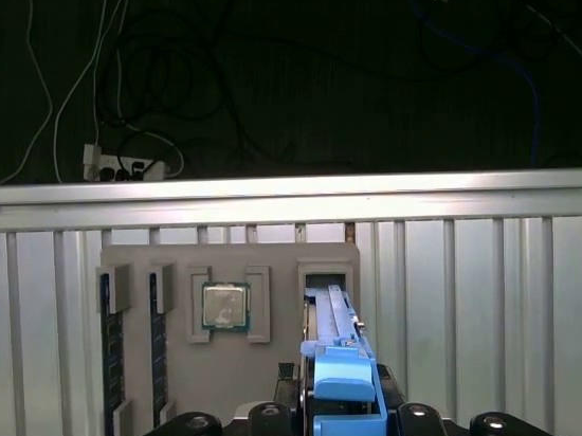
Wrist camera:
Query: Suppose the processor chip near (223, 300) and the power strip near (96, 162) swapped positions. From the camera's view, which side of the processor chip near (223, 300) would the power strip sit on, left or right?
Result: right
Query: Subtracting the camera distance of the power strip from that of the processor chip near (223, 300), is the result positive or negative?
Result: negative
Query: If an ultrasonic sensor beside the lens pinged both, which echo would return first: the processor chip near (223, 300) or the power strip?
Result: the processor chip
Query: A person stands opposite the camera, facing it. Is 'reach right from the power strip' the right advice for getting the processor chip near (223, 300)?
Result: no
